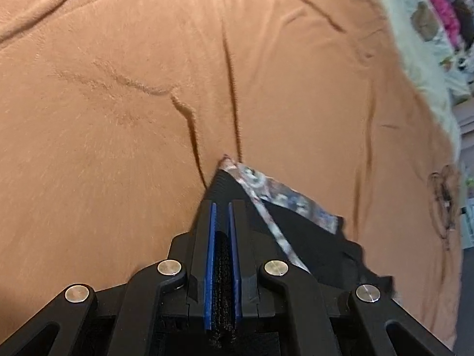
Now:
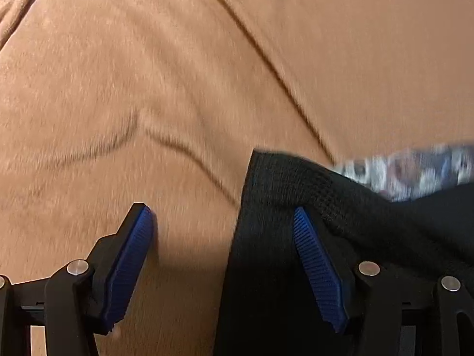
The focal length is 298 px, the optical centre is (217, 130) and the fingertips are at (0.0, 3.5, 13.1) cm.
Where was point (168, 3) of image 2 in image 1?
[205, 45]
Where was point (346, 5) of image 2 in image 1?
[282, 102]
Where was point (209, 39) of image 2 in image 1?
[216, 76]
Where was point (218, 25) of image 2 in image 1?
[222, 72]
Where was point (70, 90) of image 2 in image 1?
[142, 51]
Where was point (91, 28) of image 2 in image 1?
[163, 28]
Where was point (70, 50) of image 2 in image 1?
[149, 31]
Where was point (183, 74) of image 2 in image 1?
[198, 83]
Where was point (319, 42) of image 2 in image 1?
[258, 111]
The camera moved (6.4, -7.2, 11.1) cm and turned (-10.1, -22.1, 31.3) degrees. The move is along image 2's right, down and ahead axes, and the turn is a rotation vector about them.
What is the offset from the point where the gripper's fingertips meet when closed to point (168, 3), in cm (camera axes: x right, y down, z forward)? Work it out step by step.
In image 1: (205, 45)
Lens distortion: significant, but it mostly cancels in the depth
With the camera's turn undone = (205, 45) rotated by (10.1, 22.1, -31.3) degrees = (258, -28)
Parallax in x = 258 − 168 = 90 px
Pixels from centre = 258 − 217 = 41 px
Depth = (focal length × move right − pixels from centre × move ahead) ÷ parallax = (298 × 6.4 − 41 × 11.1) ÷ 90 = (1907.2 − 455.1) ÷ 90 = 1452.1 ÷ 90 = 16.1 cm
Right of the camera ≈ -2.9 cm
Down from the camera ≈ -7.4 cm
Offset = (right, down, depth) − fingertips = (-2.9, -7.4, 16.1) − (0.0, 3.5, 13.1) = (-2.9, -10.9, 3.0) cm
Would the fingertips close on that exact spot? no
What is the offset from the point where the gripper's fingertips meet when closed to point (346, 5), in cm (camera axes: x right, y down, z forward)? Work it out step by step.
In image 1: (282, 102)
Lens distortion: too large to triangulate
Depth ≈ 17.4 cm
Right of the camera ≈ 8.7 cm
Down from the camera ≈ -8.4 cm
Offset = (right, down, depth) − fingertips = (8.7, -8.4, 17.4) − (0.0, 3.5, 13.1) = (8.7, -11.9, 4.3) cm
Would the fingertips close on that exact spot? no
